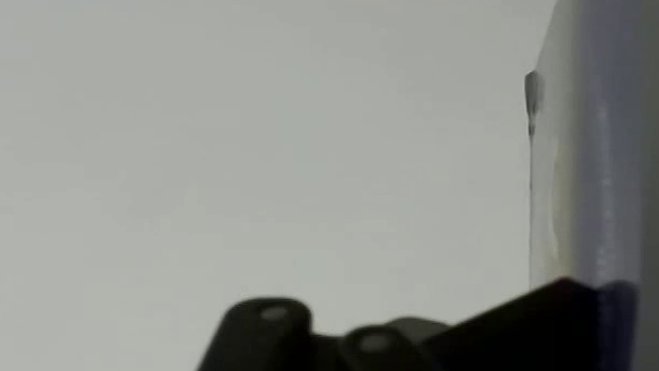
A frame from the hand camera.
1. Please report the distance between the lens and the spot at pixel (492, 255). Answer in mm. Number only.
649
2. Please report the distance between the lens and the spot at pixel (38, 70). Answer in mm. Number only.
604
3. Please report the distance between the lens and the spot at pixel (225, 238). Answer in mm. Number only.
644
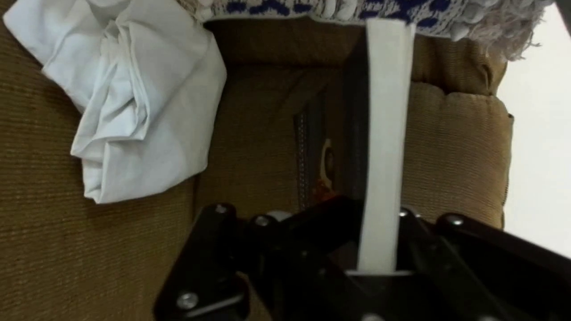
4. Please report the distance between the lens and the spot at pixel (34, 214). Answer in mm. Number only.
226
5. Please report the distance between the lens and the spot at pixel (352, 302). Answer in mm. Number only.
77
6. Please report the distance between the lens and the spot at pixel (335, 52). Answer in mm. Number only.
461
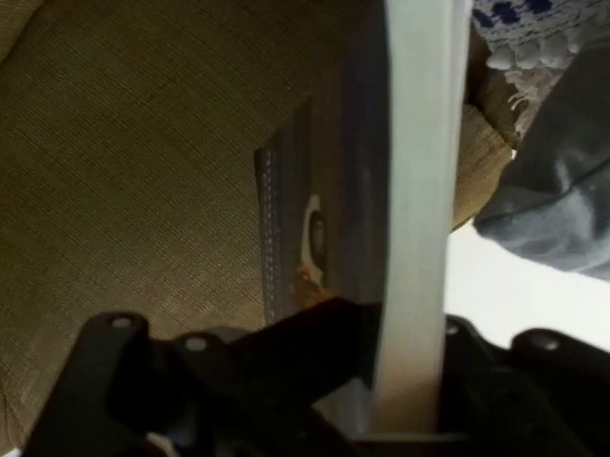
7. Please report the distance between the lens and the spot at pixel (2, 80). Answer in mm. Number only.
510
8. Please report the distance between the lens and the spot at pixel (80, 156). Answer in mm. Number only.
529
9. Please report the distance between the lens and the spot at pixel (68, 323). Answer in mm. Number only.
566
